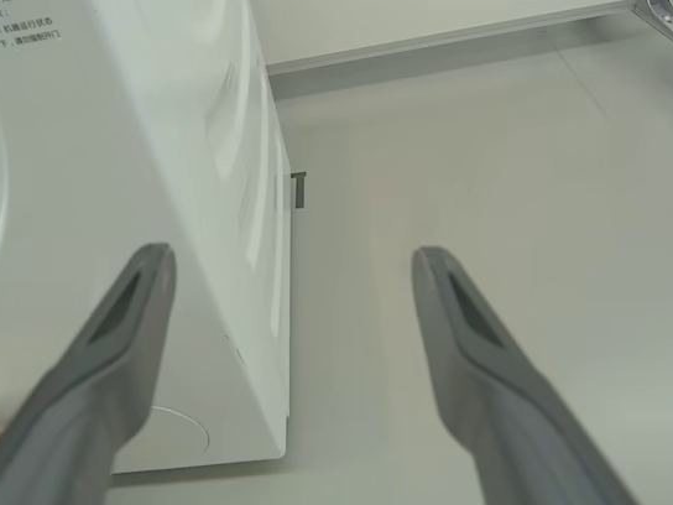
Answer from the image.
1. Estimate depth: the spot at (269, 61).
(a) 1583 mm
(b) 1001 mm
b
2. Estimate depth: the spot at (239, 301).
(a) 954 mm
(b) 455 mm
b
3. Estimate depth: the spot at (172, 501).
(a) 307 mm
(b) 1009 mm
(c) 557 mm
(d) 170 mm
c
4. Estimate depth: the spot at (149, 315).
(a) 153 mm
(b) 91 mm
b
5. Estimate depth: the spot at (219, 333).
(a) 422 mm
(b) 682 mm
a
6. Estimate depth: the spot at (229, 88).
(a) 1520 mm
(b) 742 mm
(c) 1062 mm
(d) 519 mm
d
